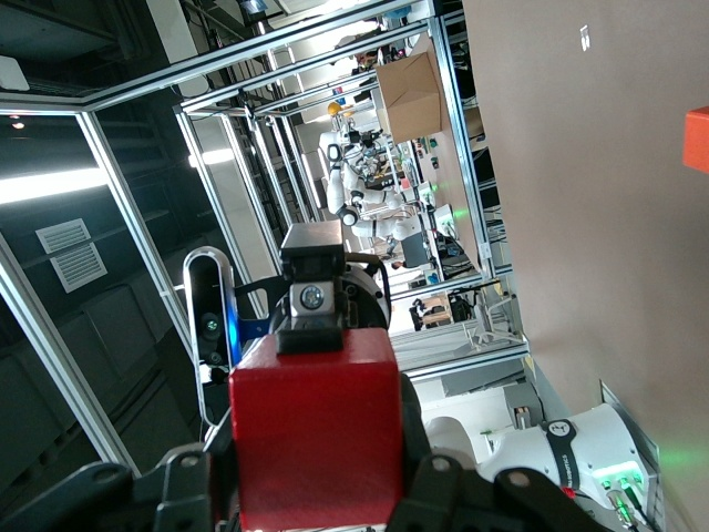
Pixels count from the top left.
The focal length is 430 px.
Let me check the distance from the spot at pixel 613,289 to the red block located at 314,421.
73.3 centimetres
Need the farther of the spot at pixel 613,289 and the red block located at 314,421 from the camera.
the spot at pixel 613,289
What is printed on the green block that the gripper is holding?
The block at the gripper is red rather than green, and no print is visible on it.
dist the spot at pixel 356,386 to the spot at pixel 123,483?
6.5 centimetres
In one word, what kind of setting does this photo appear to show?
Laboratory
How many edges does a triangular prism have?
A triangular prism has nine edges.
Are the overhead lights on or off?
They are on.
